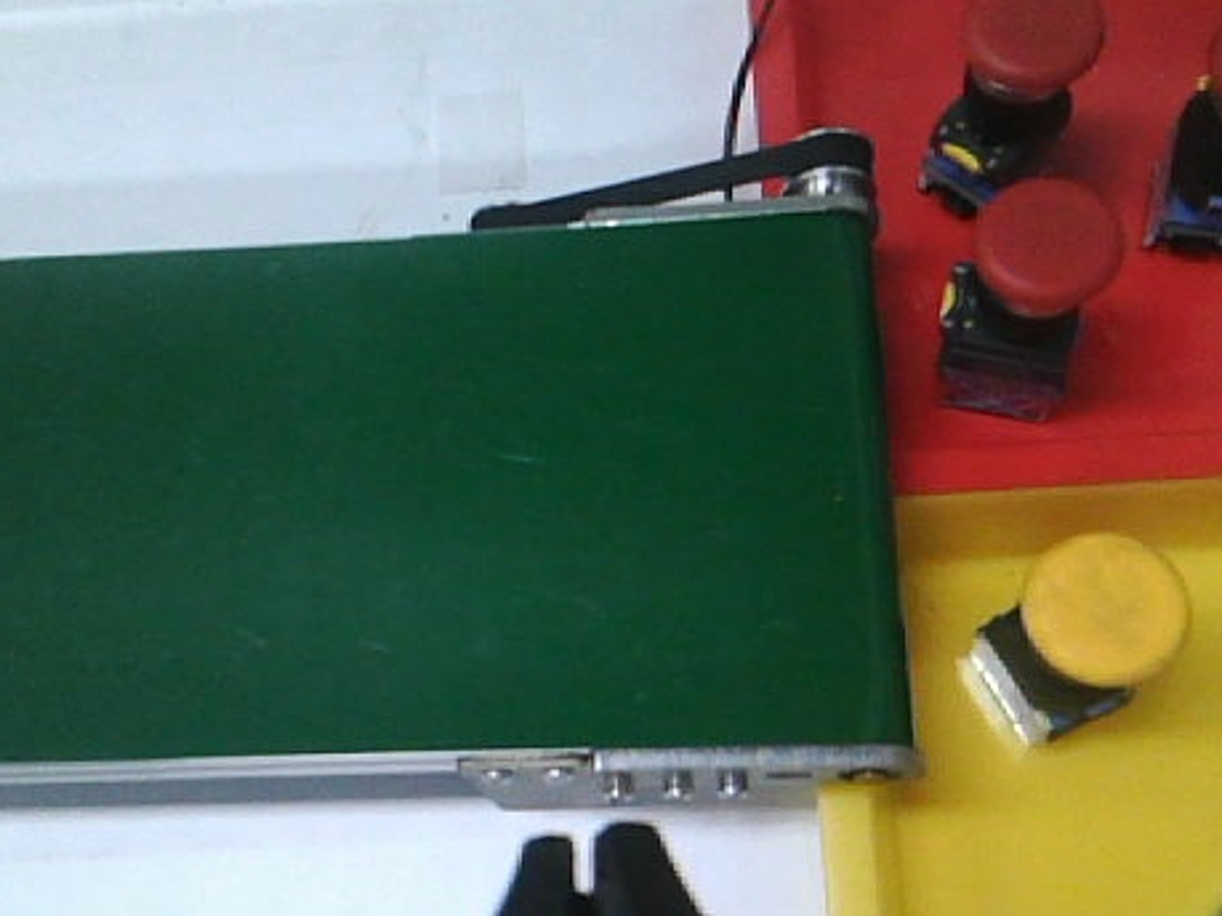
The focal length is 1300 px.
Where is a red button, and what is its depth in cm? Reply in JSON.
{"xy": [1047, 246], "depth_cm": 33.5}
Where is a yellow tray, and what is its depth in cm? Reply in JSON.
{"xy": [1023, 898], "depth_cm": 35.9}
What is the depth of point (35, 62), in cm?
50.0
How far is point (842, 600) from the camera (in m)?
0.322
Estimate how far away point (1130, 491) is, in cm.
36.6
